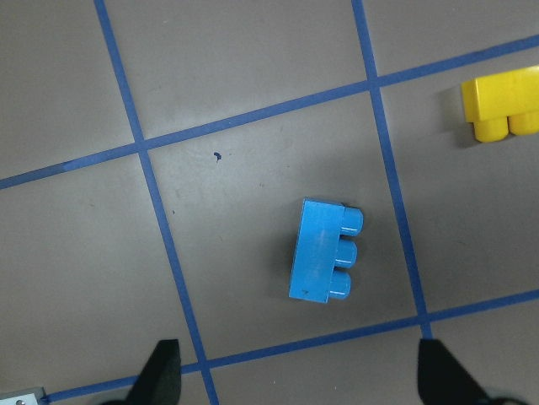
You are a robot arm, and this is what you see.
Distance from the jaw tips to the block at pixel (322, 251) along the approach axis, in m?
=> 0.209 m
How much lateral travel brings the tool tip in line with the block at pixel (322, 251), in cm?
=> right: 3.4 cm
